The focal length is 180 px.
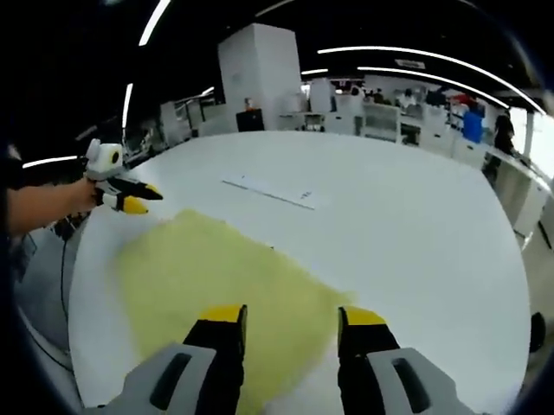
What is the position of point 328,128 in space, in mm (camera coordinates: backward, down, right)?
(-2006, -1129, 533)

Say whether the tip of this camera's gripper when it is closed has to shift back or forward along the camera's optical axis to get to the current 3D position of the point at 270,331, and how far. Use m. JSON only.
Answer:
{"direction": "forward", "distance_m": 0.032}

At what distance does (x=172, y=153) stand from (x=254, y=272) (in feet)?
3.949

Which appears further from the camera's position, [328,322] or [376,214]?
[376,214]

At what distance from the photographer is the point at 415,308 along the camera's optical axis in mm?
153

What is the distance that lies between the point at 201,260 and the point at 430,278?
0.325 meters

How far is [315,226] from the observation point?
0.957 ft

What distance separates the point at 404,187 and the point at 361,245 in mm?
246

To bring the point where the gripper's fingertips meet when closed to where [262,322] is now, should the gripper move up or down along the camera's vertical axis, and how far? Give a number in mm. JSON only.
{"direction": "down", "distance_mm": 50}

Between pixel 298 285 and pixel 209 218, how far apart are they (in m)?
0.224

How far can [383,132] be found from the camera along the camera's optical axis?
1661mm

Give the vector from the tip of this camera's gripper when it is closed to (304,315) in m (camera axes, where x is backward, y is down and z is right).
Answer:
(-0.044, 0.043, 0.009)

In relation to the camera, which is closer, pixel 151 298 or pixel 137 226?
pixel 151 298

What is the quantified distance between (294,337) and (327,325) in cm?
3.5

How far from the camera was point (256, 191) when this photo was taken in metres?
0.409

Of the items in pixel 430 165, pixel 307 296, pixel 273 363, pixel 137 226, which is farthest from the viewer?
pixel 430 165

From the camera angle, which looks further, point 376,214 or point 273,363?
point 376,214

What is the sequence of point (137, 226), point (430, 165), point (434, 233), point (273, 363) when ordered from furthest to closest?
point (430, 165), point (137, 226), point (434, 233), point (273, 363)

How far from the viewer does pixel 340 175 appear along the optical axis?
1.429ft

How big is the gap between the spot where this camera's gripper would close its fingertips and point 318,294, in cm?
7.3

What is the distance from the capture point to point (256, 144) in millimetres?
788

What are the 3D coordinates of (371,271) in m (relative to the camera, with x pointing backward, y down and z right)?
(-0.209, 0.064, 0.110)

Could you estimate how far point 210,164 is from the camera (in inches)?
24.90

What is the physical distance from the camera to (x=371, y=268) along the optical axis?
0.695 ft

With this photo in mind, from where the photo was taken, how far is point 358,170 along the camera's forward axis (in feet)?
1.507

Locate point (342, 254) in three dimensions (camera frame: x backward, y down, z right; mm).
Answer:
(-237, 46, 78)

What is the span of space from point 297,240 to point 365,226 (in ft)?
0.379
